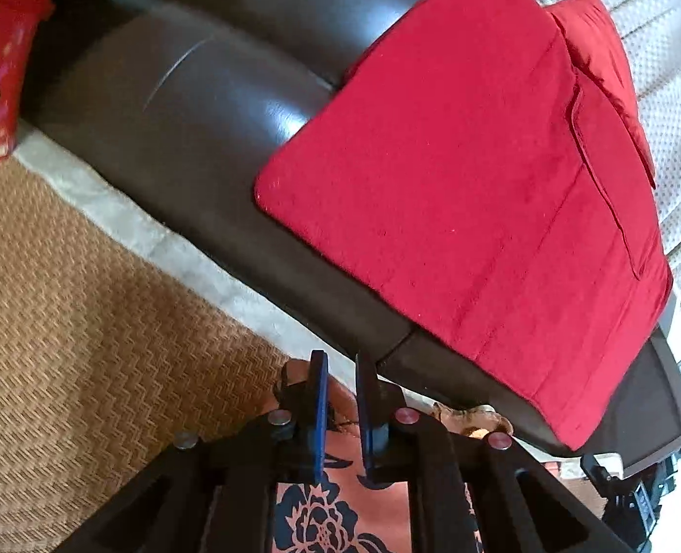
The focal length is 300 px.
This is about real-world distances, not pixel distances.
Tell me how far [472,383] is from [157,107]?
463 millimetres

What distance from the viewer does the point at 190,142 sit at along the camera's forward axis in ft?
0.709

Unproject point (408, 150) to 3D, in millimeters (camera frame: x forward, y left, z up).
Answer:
(244, -59, 110)

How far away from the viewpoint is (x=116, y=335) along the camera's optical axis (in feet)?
0.513

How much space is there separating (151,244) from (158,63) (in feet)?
0.544

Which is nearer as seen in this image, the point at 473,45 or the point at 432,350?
the point at 473,45

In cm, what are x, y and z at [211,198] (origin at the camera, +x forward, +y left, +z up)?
(23.8, 11.0, 6.7)

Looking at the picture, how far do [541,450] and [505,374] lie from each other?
0.319 meters

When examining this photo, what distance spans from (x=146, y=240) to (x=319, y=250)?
0.154 m

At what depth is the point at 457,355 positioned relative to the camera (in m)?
0.335

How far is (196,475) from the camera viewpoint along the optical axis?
0.056 metres

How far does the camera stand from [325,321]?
0.301m

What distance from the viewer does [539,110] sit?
0.258m

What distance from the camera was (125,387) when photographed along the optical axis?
0.464 feet

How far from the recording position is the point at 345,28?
0.726 feet

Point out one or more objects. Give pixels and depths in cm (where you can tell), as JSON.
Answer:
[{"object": "mat", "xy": [69, 287]}, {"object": "dark couch seat", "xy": [222, 105], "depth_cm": 21.1}]

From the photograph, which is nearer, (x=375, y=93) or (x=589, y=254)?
(x=375, y=93)

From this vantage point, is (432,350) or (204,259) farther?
(432,350)
